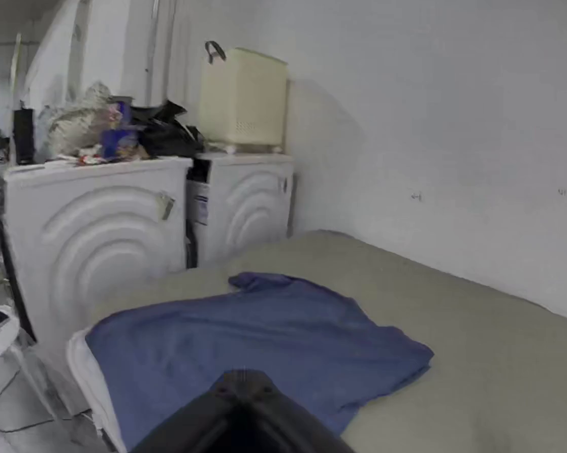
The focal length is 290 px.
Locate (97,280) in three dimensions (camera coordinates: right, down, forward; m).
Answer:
(-0.523, 0.146, 0.691)

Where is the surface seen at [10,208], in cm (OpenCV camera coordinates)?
(-62.2, -6.1, 46.2)

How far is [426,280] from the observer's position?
1.01 metres

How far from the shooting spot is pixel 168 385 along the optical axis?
41.0 centimetres

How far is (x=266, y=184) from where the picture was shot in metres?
1.26

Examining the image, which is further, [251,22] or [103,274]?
[251,22]

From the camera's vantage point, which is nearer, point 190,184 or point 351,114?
point 190,184

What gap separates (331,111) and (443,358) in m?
1.21

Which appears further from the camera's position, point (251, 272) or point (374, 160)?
point (374, 160)

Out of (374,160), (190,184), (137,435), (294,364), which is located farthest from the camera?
(374,160)

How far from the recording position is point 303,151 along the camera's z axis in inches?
60.04

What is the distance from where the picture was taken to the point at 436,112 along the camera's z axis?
109.5 cm

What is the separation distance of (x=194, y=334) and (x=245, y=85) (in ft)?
3.52

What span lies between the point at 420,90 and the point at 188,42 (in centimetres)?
144.9

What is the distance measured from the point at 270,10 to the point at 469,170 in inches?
55.52

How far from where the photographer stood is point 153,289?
70.0 cm

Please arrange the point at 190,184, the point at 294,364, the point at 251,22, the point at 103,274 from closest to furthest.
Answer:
the point at 294,364 → the point at 103,274 → the point at 190,184 → the point at 251,22

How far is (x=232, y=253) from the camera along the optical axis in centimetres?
116.8

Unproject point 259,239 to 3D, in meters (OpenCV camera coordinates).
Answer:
(-0.109, 0.057, 1.301)

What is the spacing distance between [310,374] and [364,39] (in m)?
1.43

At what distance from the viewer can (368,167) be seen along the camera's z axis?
4.358ft

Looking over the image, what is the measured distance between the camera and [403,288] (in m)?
0.91

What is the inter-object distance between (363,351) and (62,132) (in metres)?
1.05
